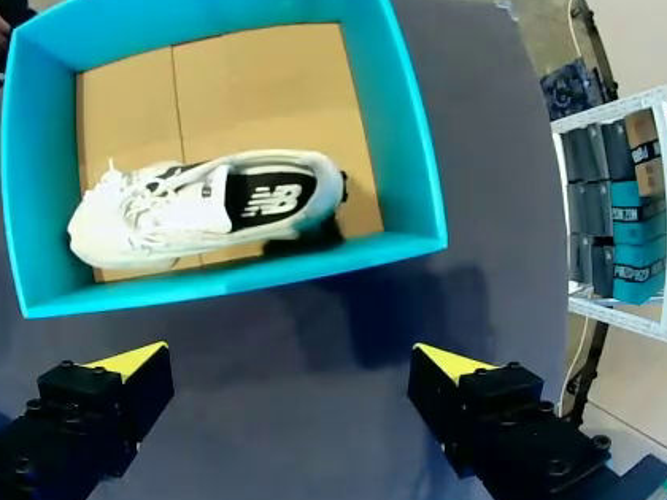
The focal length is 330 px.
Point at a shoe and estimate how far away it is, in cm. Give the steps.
Pixel: (154, 215)
Edge pixels: (202, 163), (210, 250)
Span in the image = √((210 - 202)² + (250 - 163)²) = 87 px
Actual span ≈ 7.2 cm
Depth = focal length · actual span / span in the image = 330 · 7.2 / 87 = 27.3 cm
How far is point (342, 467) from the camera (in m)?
0.38
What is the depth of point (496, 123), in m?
0.38
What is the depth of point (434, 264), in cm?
38.0
